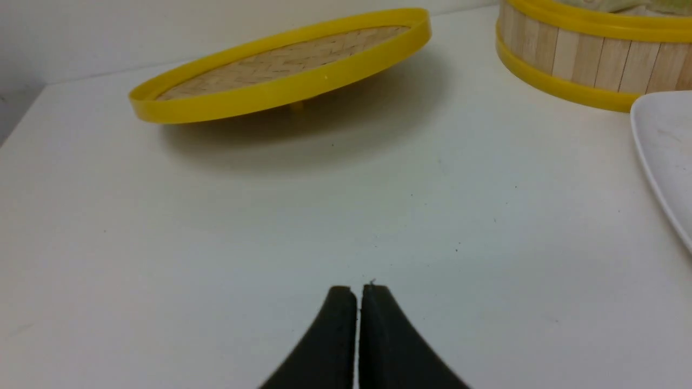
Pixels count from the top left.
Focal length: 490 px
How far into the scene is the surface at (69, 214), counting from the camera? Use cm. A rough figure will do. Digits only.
37
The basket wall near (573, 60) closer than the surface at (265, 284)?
no
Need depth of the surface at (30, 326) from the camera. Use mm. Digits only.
295
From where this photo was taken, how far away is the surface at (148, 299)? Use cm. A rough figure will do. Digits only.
30
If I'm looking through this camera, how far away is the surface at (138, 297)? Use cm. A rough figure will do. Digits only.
30
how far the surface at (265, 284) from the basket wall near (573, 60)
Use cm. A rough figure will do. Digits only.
28
